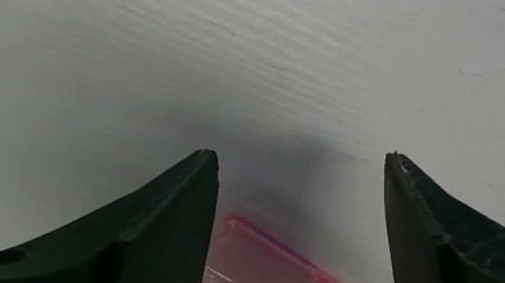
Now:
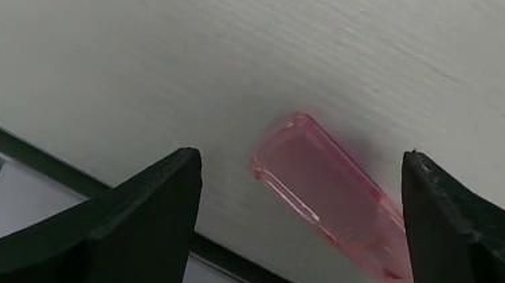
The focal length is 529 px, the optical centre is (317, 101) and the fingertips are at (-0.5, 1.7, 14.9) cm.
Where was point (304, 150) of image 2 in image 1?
[239, 250]
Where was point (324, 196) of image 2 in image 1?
out of view
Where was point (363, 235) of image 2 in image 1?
out of view
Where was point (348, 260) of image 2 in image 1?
out of view
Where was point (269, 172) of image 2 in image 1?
[213, 270]
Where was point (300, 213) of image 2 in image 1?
out of view
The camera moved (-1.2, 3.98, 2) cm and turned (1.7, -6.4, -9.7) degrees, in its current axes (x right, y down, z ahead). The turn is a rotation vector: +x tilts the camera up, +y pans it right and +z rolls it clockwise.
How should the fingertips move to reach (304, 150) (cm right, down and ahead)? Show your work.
In image 1: (239, 250)
Lens distortion: small
Corrected for the turn = (239, 250) rotated by (-1.7, 6.4, 9.7) degrees = (273, 255)
Parallax in y = 255 - 150 = 105 px
Pixels from centre = 255 - 101 = 154 px
Depth = (focal length × move down - pixels from centre × move ahead) / parallax = (529 × 3.98 - 154 × 2) / 105 = (2105.42 - 308) / 105 = 1797.42 / 105 = 17.1 cm
Right of the camera = (x - centre x) × depth / focal length = (304 - 317) × 17.1 / 529 = -0.4 cm
Down from the camera = (y - centre y) × depth / focal length = (150 - 101) × 17.1 / 529 = 1.6 cm
Offset = (right, down, depth) - fingertips = (-0.4, 1.6, 17.1) - (-0.5, 1.7, 14.9) = (0.1, -0.1, 2.2) cm
Between the fingers? maybe
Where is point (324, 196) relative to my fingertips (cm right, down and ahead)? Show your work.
In image 1: out of view, so can't triangulate
Depth ≈ 17.4 cm
Right of the camera = (x - centre x) × depth / focal length = (324 - 317) × 17.4 / 529 = 0.2 cm
Down from the camera = (y - centre y) × depth / focal length = (196 - 101) × 17.4 / 529 = 3.1 cm
Offset = (right, down, depth) - fingertips = (0.2, 3.1, 17.4) - (-0.5, 1.7, 14.9) = (0.7, 1.4, 2.5) cm
Between the fingers? no
